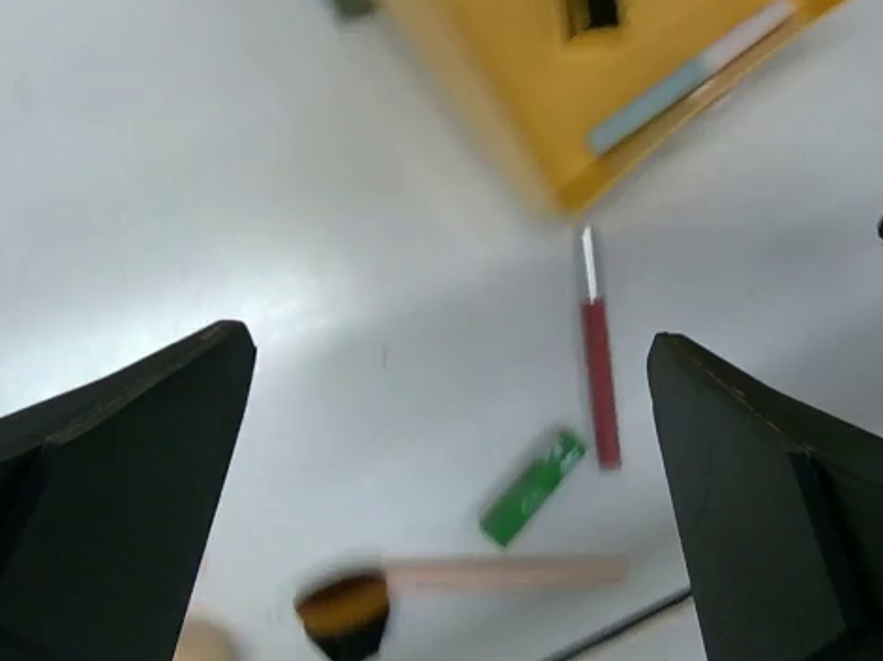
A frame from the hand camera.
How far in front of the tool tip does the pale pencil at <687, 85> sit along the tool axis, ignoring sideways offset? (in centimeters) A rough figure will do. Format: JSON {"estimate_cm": 20}
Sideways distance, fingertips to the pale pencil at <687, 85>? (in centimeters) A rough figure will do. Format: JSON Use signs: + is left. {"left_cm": -10}
